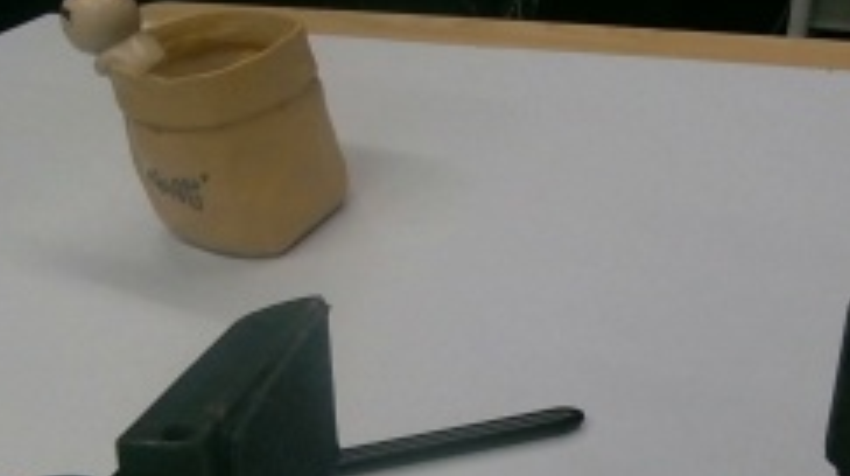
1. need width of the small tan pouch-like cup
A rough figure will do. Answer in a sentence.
The breadth of the small tan pouch-like cup is about 0.08 meters.
